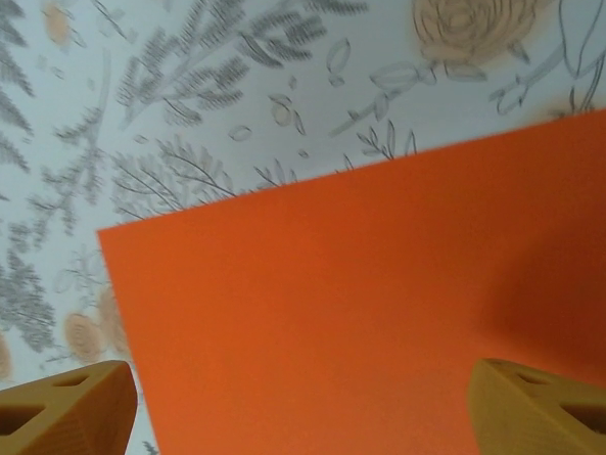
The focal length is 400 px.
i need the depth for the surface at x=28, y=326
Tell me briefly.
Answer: Roughly 227 mm from the viewpoint.
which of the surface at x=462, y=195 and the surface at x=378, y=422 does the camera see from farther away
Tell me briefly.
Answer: Farther: the surface at x=378, y=422
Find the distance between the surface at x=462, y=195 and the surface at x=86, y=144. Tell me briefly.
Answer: Around 151 mm.
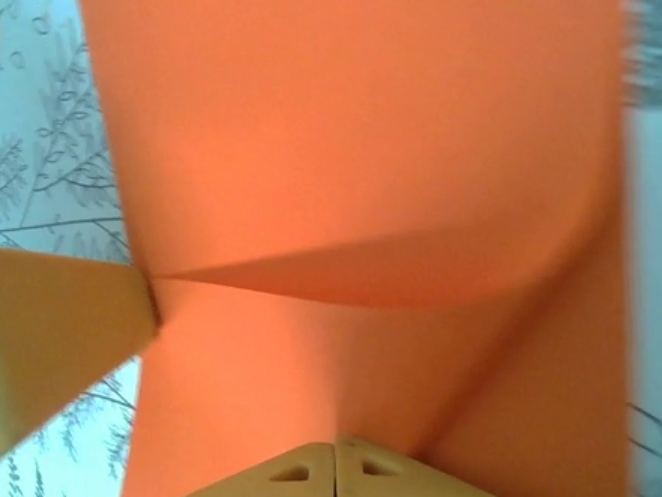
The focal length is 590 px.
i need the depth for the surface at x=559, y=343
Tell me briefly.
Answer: Roughly 68 mm from the viewpoint.
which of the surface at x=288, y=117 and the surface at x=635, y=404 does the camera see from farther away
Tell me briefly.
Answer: Farther: the surface at x=288, y=117
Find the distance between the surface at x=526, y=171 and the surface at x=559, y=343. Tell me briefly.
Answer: Around 20 mm.
